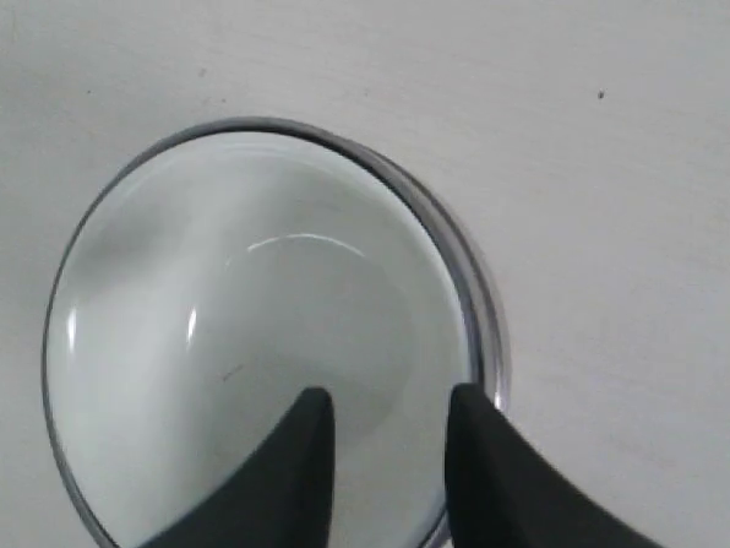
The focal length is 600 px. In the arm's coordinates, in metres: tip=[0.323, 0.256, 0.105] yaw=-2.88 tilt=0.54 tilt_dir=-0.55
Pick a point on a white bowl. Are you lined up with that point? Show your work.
White bowl: pixel (245, 345)
Going straight down, the gripper lands at: (494, 367)
Gap right in the picture ≈ -0.087 m
Gap up in the picture ≈ 0.006 m
Picture right, in the arm's axes = (cos(yaw), sin(yaw)) = (cos(-2.88), sin(-2.88)) = (-0.966, -0.259)
Picture up, in the arm's axes = (-sin(yaw), cos(yaw)) = (0.259, -0.966)
Move = gap right · picture right + gap up · picture up = -0.087 · (-0.966, -0.259) + 0.006 · (0.259, -0.966) = (0.086, 0.017) m
Target = tip + move = (0.323, 0.256) + (0.086, 0.017) = (0.409, 0.273) m
Length of the move = √(0.086² + 0.017²) = 0.088 m
Lined up (within 0.02 m)? 0.088 ≥ 0.02, so no
